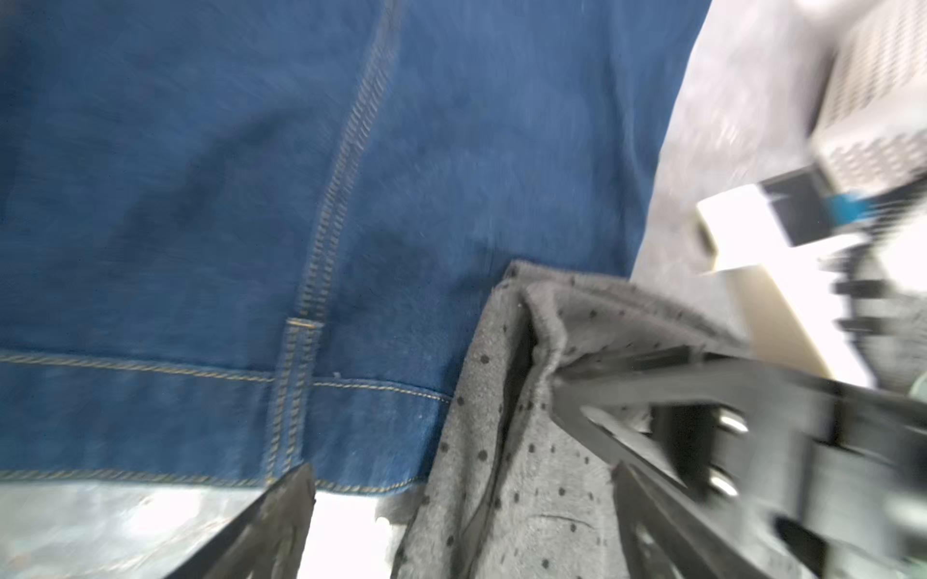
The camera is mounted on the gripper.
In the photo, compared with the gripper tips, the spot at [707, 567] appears lower.
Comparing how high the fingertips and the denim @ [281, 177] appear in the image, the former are lower.
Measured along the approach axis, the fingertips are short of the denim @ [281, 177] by 8.2 cm.
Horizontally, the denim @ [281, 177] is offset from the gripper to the left.
